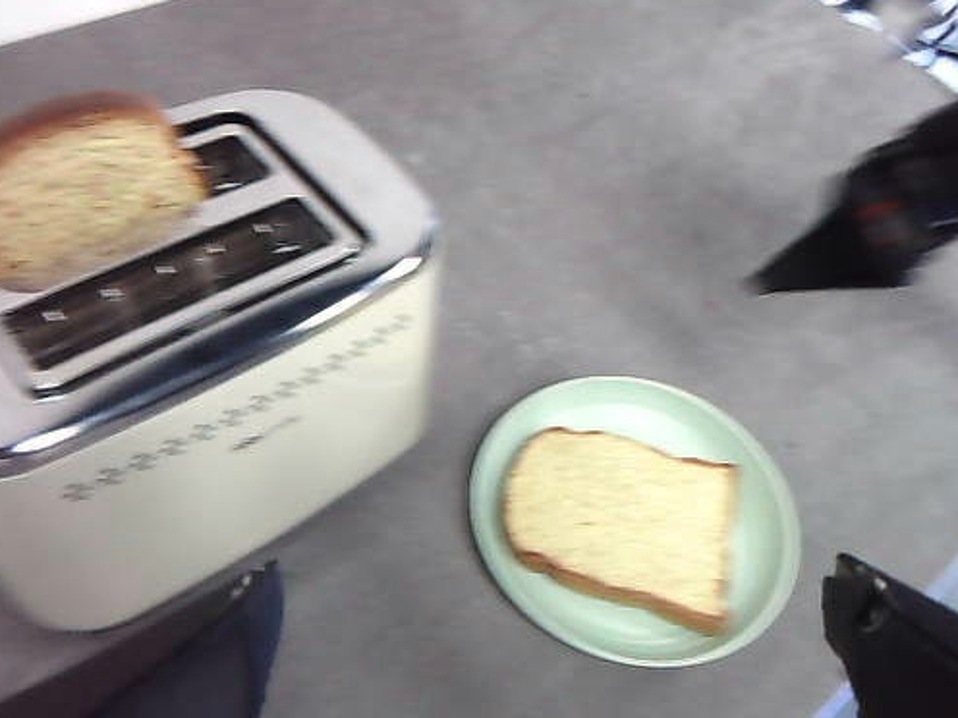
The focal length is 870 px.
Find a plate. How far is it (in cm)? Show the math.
Location: (765, 527)
Edges: (472, 522), (796, 522)
Apparent size = 796 - 472 = 324 px
Real size ≈ 21.3 cm
Distance from the camera = focal length · real size / apparent size = 870 · 21.3 / 324 = 57.2 cm
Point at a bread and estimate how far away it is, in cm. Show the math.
Location: (622, 524)
Edges: (505, 492), (729, 552)
Apparent size = √((729 - 505)² + (552 - 492)²) = 232 px
Real size ≈ 14.3 cm
Distance from the camera = focal length · real size / apparent size = 870 · 14.3 / 232 = 53.6 cm
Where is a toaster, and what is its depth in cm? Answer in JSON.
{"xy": [213, 450], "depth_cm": 39.7}
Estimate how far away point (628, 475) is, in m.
0.562
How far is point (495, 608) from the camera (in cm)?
51.6
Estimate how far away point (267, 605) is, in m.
0.123
